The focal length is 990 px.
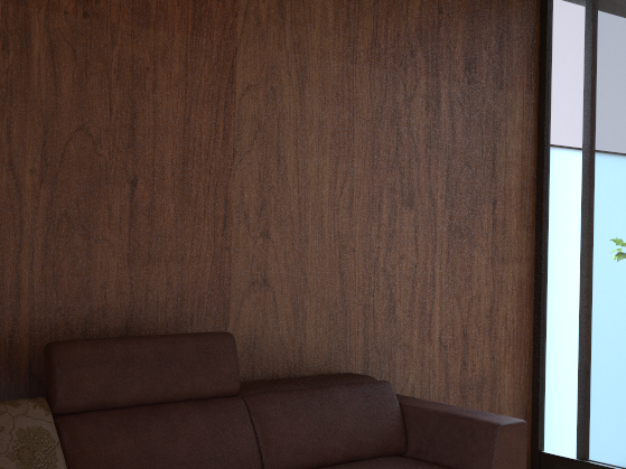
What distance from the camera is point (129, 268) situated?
330cm

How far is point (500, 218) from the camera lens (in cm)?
442

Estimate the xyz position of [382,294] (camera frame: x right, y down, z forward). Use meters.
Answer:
(0.28, 0.24, 3.99)

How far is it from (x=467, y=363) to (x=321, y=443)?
46.2 inches

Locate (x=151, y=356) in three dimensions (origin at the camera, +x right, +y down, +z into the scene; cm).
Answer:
(-49, 37, 311)

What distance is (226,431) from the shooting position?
3.15 metres

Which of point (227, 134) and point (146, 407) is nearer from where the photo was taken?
point (146, 407)

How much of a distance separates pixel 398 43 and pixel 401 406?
1.46 meters

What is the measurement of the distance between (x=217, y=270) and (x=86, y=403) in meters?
0.74

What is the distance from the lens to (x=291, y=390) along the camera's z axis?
341 centimetres

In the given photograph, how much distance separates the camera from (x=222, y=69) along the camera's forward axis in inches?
138

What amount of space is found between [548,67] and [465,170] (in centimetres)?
71

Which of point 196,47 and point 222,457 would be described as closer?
point 222,457

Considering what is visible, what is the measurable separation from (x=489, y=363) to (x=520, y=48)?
144cm

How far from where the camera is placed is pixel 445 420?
3.45 m

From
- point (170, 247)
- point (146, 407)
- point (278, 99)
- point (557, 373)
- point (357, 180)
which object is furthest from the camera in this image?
point (557, 373)

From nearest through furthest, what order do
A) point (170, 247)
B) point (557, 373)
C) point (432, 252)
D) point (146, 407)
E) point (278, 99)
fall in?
point (146, 407) < point (170, 247) < point (278, 99) < point (432, 252) < point (557, 373)

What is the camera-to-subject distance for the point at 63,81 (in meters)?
3.15

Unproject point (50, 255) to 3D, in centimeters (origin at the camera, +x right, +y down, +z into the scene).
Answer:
(-81, 6, 314)

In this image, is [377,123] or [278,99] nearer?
[278,99]

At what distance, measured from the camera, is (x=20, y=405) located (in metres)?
2.83

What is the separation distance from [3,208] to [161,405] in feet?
2.49

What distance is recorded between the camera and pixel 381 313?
3986mm
